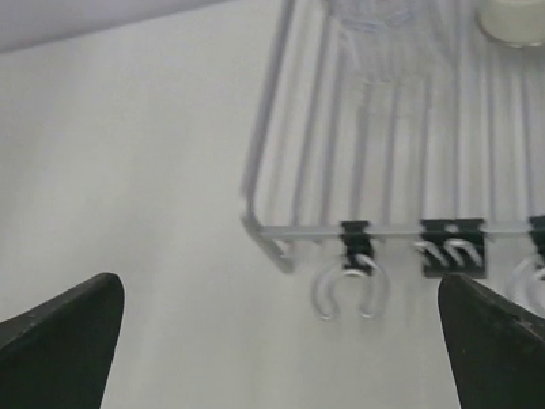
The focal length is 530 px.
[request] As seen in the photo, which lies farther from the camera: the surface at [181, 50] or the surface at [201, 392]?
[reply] surface at [181, 50]
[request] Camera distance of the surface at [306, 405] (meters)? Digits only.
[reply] 0.374
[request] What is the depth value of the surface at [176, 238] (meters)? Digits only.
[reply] 0.497
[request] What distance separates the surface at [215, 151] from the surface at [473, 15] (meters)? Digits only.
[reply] 0.276
